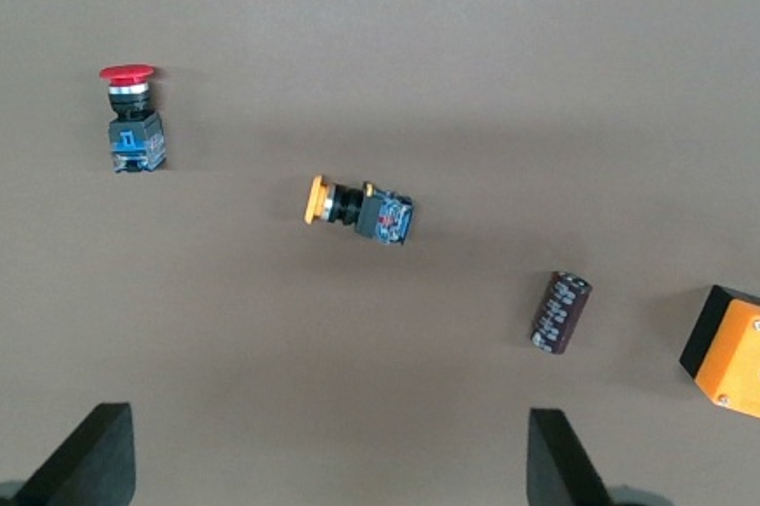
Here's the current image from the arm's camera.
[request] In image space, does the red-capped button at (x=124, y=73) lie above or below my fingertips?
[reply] above
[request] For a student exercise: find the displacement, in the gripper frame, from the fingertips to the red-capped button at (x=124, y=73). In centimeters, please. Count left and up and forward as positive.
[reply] [17.4, 9.9, 34.1]
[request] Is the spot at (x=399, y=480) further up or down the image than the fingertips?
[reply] down
